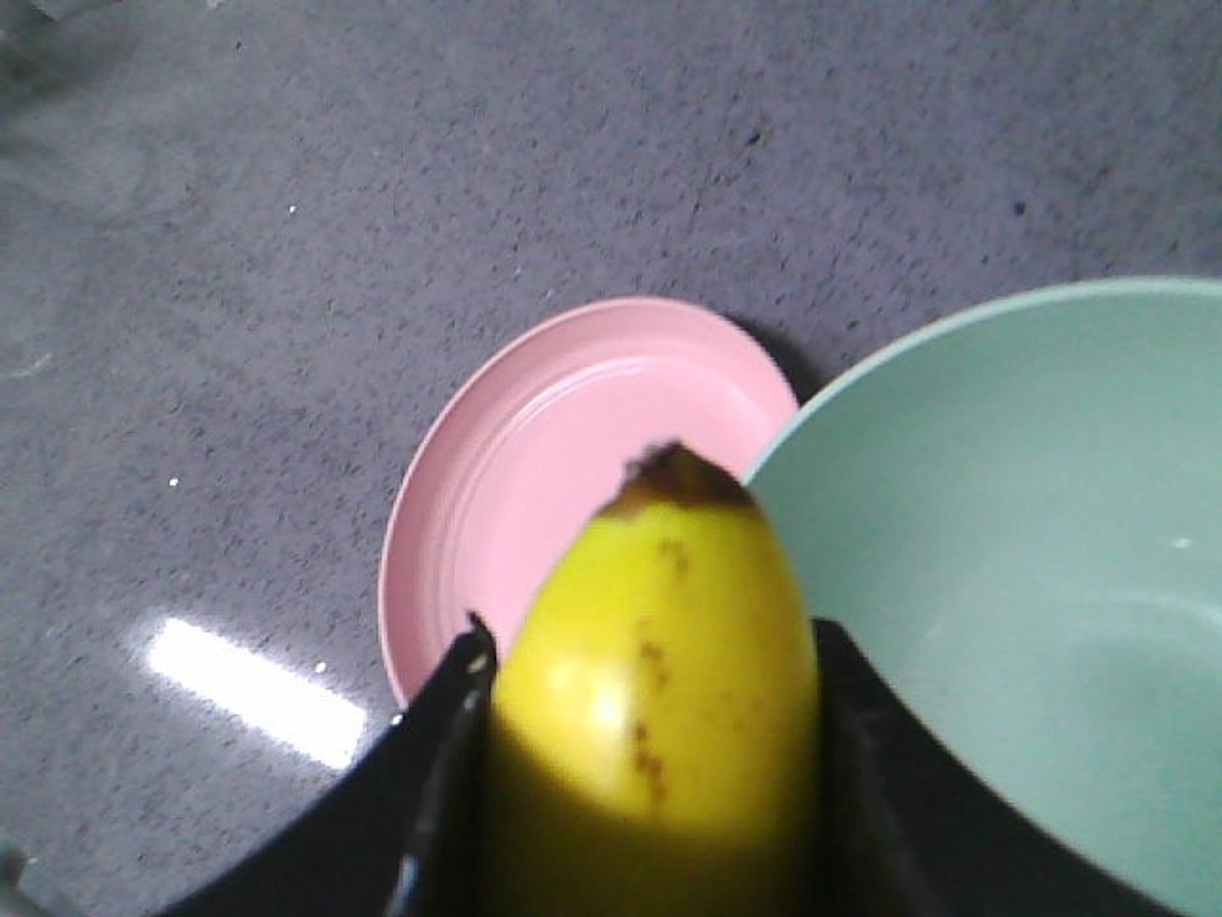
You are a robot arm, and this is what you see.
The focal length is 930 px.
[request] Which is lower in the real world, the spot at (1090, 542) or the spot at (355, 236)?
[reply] the spot at (355, 236)
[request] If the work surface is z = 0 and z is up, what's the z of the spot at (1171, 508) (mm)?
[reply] about 31 millimetres
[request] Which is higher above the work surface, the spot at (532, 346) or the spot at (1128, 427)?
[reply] the spot at (1128, 427)
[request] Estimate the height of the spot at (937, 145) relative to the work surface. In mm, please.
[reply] about 0 millimetres
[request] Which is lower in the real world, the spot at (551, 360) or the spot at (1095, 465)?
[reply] the spot at (551, 360)
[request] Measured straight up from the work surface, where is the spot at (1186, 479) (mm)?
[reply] about 40 millimetres
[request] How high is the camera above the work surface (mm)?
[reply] about 315 millimetres
